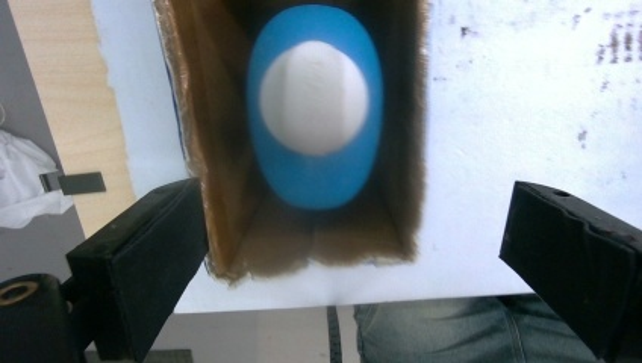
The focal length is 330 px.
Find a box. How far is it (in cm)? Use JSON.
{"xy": [376, 238], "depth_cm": 15.4}
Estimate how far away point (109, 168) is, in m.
0.324
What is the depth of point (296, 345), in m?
1.147
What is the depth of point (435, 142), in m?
0.295
